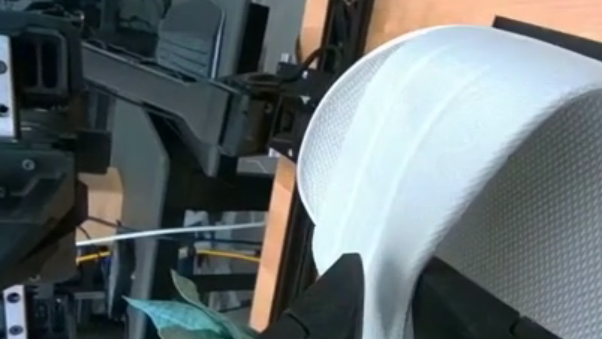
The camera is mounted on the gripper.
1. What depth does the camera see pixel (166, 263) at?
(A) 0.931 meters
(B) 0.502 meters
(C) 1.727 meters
A
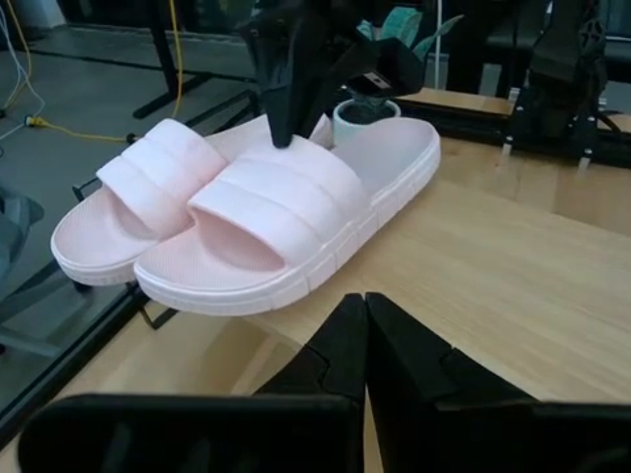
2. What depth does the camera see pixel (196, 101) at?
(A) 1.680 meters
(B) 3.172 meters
B
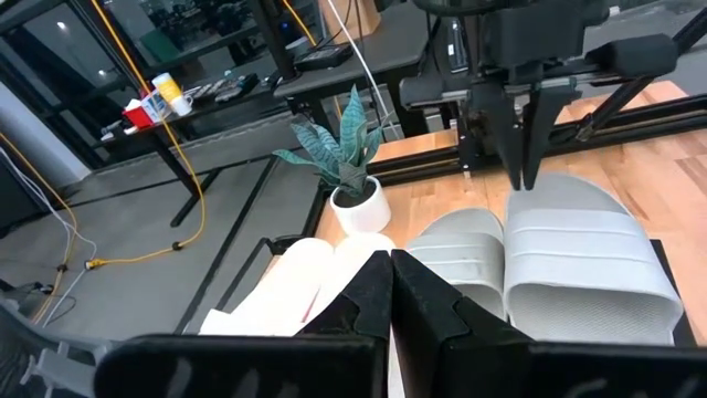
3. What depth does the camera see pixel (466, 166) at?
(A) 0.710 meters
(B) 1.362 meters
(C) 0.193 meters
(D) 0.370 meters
A
